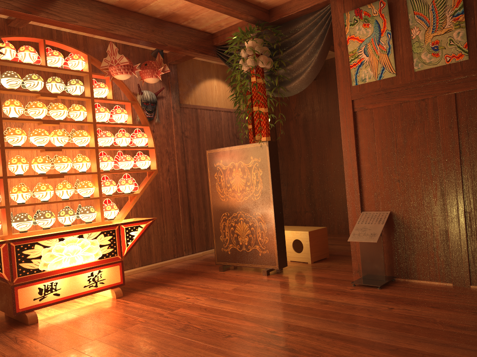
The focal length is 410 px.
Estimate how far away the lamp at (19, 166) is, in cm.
317.7
